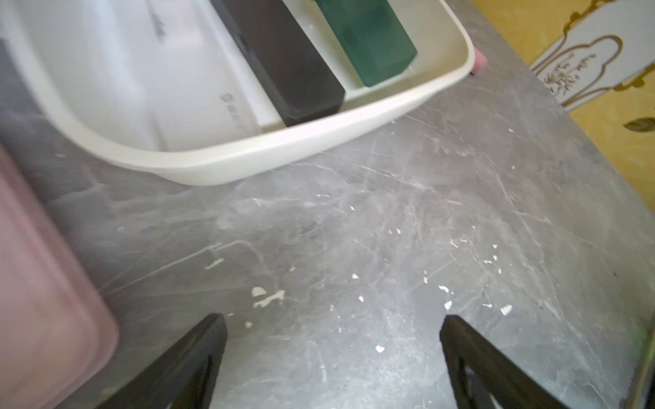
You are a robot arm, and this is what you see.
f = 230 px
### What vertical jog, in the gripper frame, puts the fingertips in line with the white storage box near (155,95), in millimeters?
The up/down move of the end effector in its own frame that lines it up with the white storage box near (155,95) is 73mm up.

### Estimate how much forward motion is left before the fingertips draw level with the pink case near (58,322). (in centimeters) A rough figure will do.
The forward distance from the fingertips along the approach axis to the pink case near (58,322) is 2cm.

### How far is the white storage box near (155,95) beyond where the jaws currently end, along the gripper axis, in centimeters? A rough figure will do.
The forward offset of the white storage box near (155,95) from the gripper's fingertips along the gripper's pointing direction is 15cm.

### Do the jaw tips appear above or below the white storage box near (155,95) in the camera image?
In the camera image, the jaw tips are below the white storage box near (155,95).

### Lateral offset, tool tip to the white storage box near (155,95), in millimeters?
The side-to-side move that centers the gripper on the white storage box near (155,95) is 148mm to the left.

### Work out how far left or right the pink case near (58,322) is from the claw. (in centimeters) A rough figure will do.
Lining my fingers up with the pink case near (58,322) takes a sideways move of 14cm to the left.

